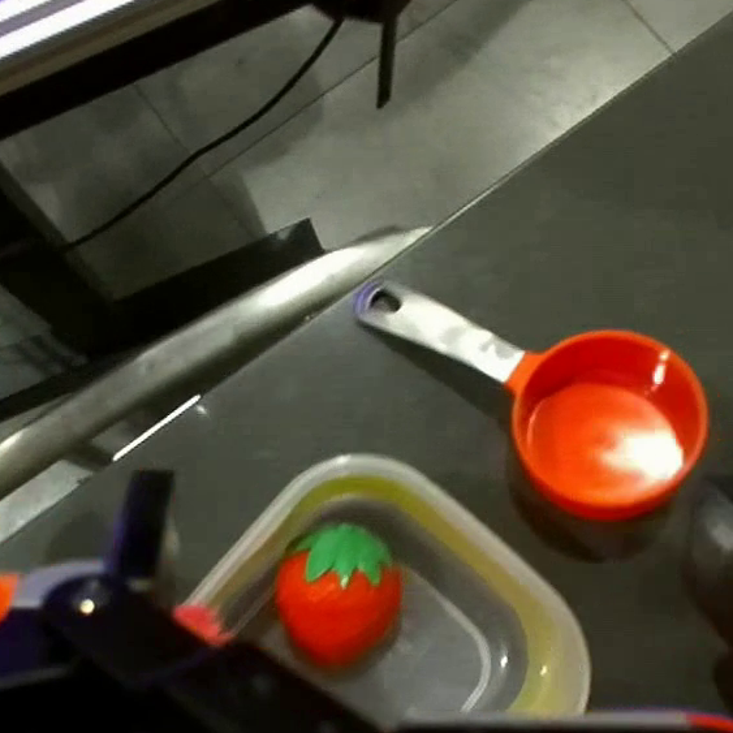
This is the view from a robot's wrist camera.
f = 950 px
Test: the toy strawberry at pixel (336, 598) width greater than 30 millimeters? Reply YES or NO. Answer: YES
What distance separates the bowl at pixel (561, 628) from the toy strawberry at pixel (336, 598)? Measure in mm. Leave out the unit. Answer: 71
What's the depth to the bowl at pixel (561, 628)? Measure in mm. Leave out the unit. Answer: 285
